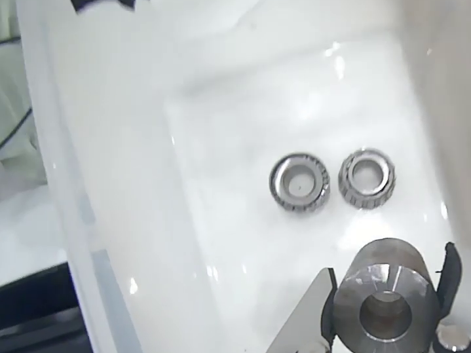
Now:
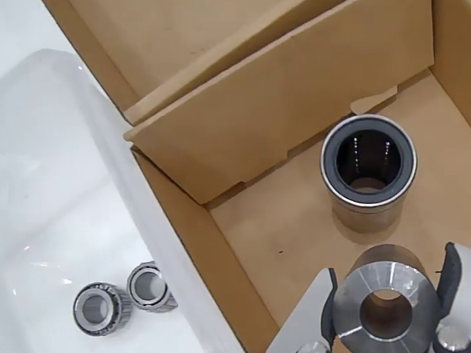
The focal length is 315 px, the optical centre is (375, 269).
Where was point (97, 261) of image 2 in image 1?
[298, 133]
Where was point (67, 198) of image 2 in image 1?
[275, 54]
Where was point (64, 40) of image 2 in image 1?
out of view
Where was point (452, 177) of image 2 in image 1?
out of view
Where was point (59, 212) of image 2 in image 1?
[263, 67]
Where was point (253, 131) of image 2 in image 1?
out of view
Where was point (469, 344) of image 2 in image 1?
on the gripper
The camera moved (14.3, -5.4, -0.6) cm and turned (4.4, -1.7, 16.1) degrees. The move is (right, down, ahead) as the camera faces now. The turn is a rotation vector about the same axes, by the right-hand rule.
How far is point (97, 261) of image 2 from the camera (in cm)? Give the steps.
Match in image 1: (298, 133)
Lens distortion: too large to triangulate
Depth by eye ≈ 22.9 cm
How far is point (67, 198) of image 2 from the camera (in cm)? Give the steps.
Match in image 1: (275, 54)
Lens distortion: too large to triangulate
Depth by eye ≈ 23.3 cm
